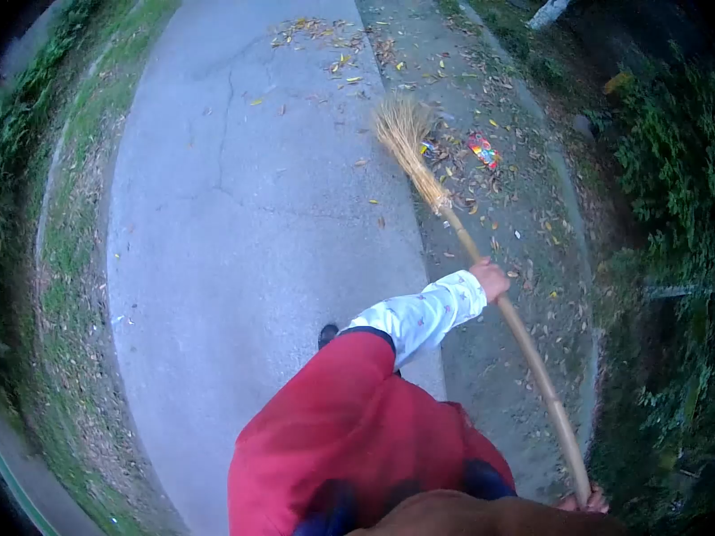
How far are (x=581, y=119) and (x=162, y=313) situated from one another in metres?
3.446

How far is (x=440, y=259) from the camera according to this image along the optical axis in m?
1.429

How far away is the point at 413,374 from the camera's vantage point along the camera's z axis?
121.7cm

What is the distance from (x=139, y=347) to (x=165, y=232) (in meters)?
0.713

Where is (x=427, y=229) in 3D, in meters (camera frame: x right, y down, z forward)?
(0.375, -0.208, 1.430)

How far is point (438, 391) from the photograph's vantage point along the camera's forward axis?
1327mm

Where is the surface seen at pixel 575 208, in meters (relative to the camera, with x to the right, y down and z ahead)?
(1.547, -0.433, 1.476)

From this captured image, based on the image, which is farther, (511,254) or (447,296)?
(511,254)

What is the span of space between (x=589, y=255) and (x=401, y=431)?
2050mm

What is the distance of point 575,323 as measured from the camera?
54.32 inches

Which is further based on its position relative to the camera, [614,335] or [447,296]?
[614,335]

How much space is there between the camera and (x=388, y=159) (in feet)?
4.613

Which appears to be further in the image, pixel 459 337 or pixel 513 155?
pixel 513 155

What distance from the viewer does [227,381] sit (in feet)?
4.131

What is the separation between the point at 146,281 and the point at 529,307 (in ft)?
7.259

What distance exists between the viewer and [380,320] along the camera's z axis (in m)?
0.360

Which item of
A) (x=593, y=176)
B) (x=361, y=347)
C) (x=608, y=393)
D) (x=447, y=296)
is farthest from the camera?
(x=593, y=176)

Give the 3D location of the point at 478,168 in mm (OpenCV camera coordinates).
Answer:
(727, -602, 1470)

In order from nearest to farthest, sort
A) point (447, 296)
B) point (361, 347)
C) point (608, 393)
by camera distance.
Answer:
point (361, 347) → point (447, 296) → point (608, 393)

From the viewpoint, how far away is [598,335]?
4.411 ft

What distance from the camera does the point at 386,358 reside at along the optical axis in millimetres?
308

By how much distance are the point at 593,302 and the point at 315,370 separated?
2.038 m

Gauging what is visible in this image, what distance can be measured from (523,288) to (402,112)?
3.796ft
